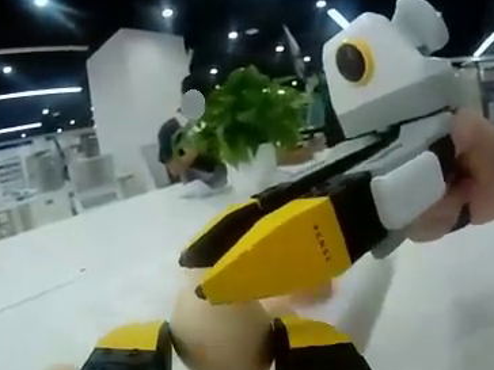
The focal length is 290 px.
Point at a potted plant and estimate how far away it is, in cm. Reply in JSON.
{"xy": [251, 117], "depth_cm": 67.2}
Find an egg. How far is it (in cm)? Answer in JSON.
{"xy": [221, 343], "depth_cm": 9.3}
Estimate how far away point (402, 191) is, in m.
0.088
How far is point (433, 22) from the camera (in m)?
0.111
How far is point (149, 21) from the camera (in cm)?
340.7
